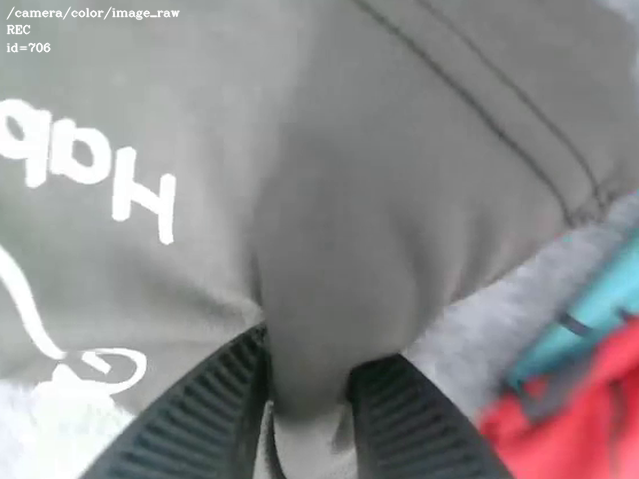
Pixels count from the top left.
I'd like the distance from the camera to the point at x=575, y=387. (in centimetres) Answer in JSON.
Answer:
{"answer_cm": 16.0}
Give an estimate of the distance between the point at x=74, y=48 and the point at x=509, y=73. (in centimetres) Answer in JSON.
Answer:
{"answer_cm": 11.3}
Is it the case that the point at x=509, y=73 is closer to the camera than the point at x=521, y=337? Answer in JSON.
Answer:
{"answer": true}
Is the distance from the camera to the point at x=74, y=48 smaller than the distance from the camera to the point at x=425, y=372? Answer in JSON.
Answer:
{"answer": true}
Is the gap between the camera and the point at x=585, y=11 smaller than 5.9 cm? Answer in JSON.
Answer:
{"answer": false}
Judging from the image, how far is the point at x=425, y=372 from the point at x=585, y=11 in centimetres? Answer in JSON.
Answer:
{"answer_cm": 12.5}
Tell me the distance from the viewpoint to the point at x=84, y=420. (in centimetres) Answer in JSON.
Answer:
{"answer_cm": 21.0}
